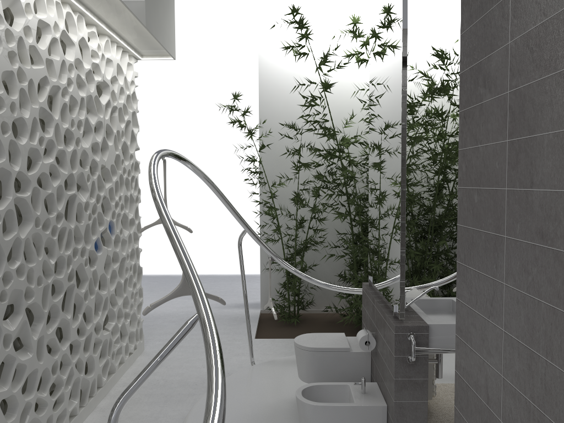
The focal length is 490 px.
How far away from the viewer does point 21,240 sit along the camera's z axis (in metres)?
2.88

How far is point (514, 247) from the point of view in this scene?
132 centimetres

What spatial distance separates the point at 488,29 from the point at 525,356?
37.4 inches

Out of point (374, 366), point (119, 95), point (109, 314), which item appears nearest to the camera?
point (374, 366)

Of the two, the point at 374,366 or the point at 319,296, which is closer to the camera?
the point at 374,366

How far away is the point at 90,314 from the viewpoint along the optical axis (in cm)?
392

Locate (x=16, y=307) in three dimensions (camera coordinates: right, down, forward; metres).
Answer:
(-1.57, 0.56, 2.89)

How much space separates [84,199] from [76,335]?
103cm

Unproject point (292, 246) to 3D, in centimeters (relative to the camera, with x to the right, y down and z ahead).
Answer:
(14, 47, 656)

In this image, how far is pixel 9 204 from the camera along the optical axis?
275 centimetres

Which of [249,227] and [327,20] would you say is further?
[327,20]

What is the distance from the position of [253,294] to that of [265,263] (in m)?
1.17

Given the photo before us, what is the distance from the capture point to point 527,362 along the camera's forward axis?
1246 mm

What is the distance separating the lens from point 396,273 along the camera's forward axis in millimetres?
2910

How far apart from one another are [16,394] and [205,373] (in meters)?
2.08

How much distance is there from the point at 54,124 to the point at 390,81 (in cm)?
224

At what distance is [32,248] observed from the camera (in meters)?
3.00

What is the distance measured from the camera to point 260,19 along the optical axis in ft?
22.1

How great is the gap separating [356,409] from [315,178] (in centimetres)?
348

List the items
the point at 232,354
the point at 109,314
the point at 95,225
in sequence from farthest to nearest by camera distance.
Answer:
the point at 232,354
the point at 109,314
the point at 95,225

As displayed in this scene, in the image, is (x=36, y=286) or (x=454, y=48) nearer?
(x=36, y=286)

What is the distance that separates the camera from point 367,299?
147 inches

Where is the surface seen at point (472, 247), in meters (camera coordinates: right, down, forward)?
(0.63, 0.12, 1.61)
